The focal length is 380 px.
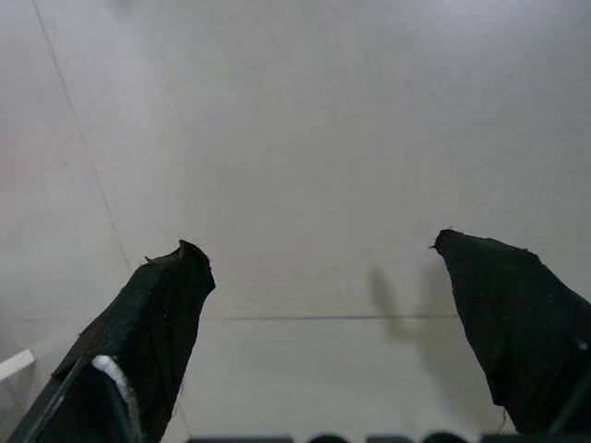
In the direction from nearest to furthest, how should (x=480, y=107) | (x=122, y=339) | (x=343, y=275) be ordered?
(x=122, y=339), (x=480, y=107), (x=343, y=275)

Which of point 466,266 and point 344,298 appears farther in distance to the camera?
point 344,298

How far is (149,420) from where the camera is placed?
2.69 inches

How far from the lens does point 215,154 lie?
0.422 metres

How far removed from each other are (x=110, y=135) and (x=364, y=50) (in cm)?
34.7

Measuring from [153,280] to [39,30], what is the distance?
585 millimetres

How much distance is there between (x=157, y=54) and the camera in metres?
0.421

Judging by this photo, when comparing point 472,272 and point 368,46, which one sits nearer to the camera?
point 472,272

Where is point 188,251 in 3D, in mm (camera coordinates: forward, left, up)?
(94, 28, -8)

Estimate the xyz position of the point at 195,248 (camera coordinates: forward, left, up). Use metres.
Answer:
(0.097, 0.027, -0.007)

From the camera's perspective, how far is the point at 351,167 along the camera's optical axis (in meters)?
0.361

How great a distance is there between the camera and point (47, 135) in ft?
1.762

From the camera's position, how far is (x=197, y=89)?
1.345 ft

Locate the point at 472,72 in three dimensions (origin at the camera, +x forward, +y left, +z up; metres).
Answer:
(0.304, -0.143, 0.123)

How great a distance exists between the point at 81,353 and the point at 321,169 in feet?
1.072

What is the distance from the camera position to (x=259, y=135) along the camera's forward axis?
1.285 ft

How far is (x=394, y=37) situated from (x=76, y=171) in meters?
0.463

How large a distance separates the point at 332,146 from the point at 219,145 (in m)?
0.134

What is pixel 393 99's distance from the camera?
33.1 centimetres

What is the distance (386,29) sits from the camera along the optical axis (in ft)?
1.042

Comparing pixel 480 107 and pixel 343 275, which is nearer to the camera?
pixel 480 107

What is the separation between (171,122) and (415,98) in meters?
0.276

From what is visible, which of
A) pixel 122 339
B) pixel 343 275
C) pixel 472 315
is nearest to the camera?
pixel 122 339
